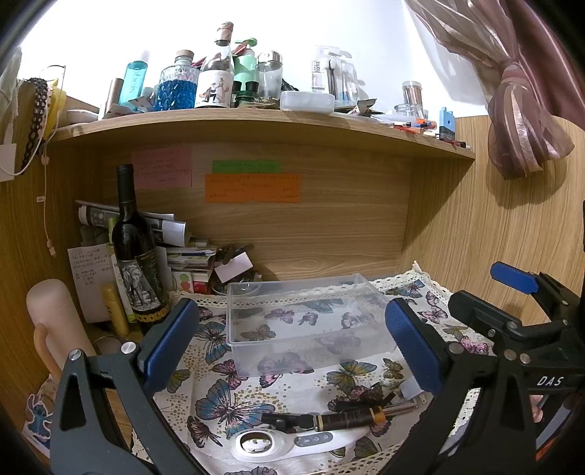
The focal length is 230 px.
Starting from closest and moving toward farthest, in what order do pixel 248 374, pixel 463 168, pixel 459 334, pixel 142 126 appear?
pixel 142 126, pixel 248 374, pixel 459 334, pixel 463 168

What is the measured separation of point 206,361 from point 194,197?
1.060ft

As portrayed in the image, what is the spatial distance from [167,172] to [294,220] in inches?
11.87

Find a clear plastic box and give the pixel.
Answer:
(307, 322)

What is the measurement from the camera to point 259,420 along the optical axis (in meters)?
0.20

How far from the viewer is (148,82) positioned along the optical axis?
34.4cm

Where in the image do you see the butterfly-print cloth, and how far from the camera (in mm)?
(219, 365), 273 mm

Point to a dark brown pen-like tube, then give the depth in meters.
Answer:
[351,418], 0.179 meters

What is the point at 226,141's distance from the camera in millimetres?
405

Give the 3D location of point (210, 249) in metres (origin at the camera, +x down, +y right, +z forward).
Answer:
(0.024, -0.150, 0.389)

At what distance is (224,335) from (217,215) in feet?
0.81

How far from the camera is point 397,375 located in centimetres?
26.0

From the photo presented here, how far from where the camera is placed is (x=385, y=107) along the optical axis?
0.50 metres

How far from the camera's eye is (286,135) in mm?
342

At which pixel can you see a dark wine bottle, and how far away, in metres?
(137,263), 0.264 metres

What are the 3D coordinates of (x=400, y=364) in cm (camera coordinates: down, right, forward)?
(20.1, 16.8, 28.2)

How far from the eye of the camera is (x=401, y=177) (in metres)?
0.54

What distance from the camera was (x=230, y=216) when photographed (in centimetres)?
47.0

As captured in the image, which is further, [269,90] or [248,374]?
[269,90]

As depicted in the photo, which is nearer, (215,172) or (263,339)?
(263,339)

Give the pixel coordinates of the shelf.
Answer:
[256, 124]

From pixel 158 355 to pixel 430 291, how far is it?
0.57 metres
